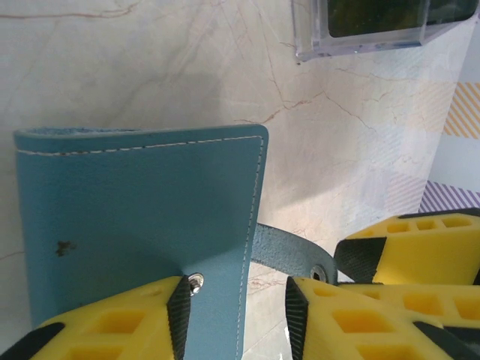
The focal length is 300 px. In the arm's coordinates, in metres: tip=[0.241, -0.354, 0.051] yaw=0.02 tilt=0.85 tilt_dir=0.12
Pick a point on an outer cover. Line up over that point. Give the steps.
Outer cover: at (135, 202)
Going straight down, the gripper lands at: (208, 273)
Offset right in the picture ≈ -0.021 m
Offset up in the picture ≈ 0.034 m
Picture right, in the arm's axes = (cos(yaw), sin(yaw)) = (cos(0.02), sin(0.02)) = (1.000, 0.020)
Picture up, in the arm's axes = (-sin(yaw), cos(yaw)) = (-0.020, 1.000)
Move = offset right × picture right + offset up × picture up = -0.021 × (1.000, 0.020) + 0.034 × (-0.020, 1.000) = (-0.022, 0.034) m
Target = tip + move = (0.241, -0.354) + (-0.022, 0.034) = (0.219, -0.320) m
Distance to move = √((-0.022)² + 0.034²) = 0.040 m
Lined up already (within 0.02 m)? 0.040 ≥ 0.02, so no
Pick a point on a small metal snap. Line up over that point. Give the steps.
Small metal snap: at (196, 282)
Going straight down, the gripper lands at: (208, 273)
Offset right in the picture ≈ -0.005 m
Offset up in the picture ≈ -0.001 m
Picture right, in the arm's axes = (cos(yaw), sin(yaw)) = (cos(0.02), sin(0.02)) = (1.000, 0.020)
Picture up, in the arm's axes = (-sin(yaw), cos(yaw)) = (-0.020, 1.000)
Move = offset right × picture right + offset up × picture up = -0.005 × (1.000, 0.020) + (-0.001) × (-0.020, 1.000) = (-0.005, -0.001) m
Target = tip + move = (0.241, -0.354) + (-0.005, -0.001) = (0.236, -0.355) m
Distance to move = √((-0.005)² + (-0.001)²) = 0.005 m
Lined up already (within 0.02 m)? 0.005 < 0.02, so yes
